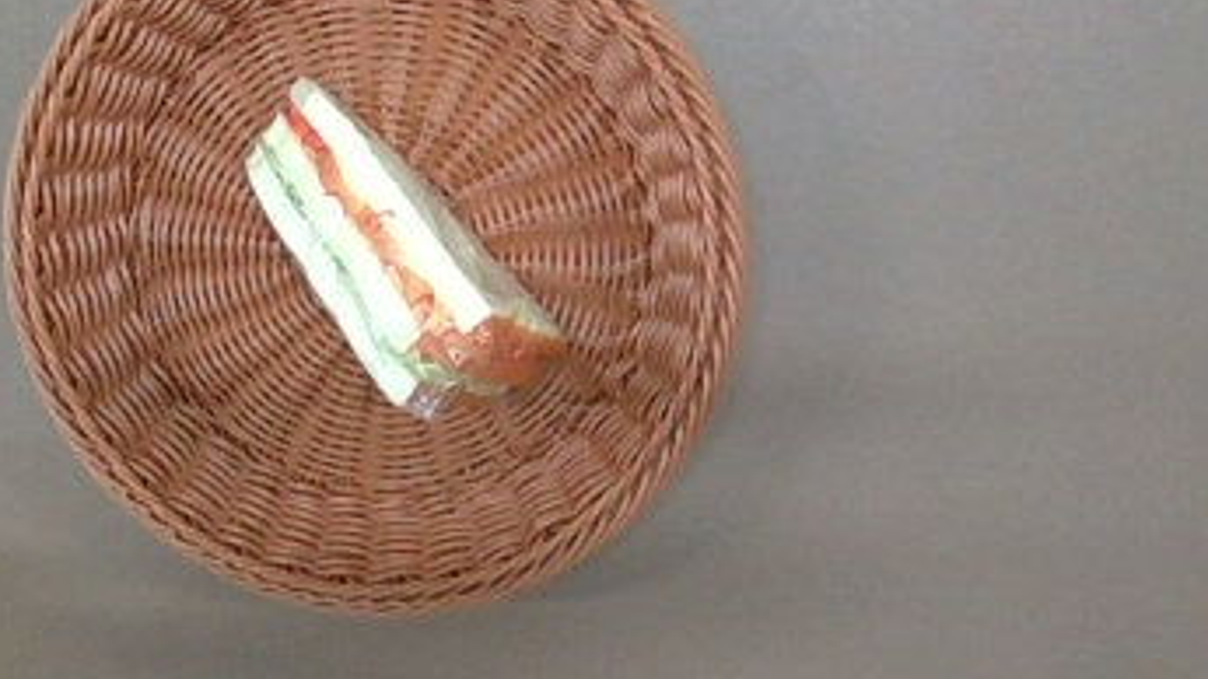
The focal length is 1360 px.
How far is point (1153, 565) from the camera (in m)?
0.614
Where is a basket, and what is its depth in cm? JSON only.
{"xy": [131, 372], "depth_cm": 57.7}
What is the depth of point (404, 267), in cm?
47.9
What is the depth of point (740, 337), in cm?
59.2
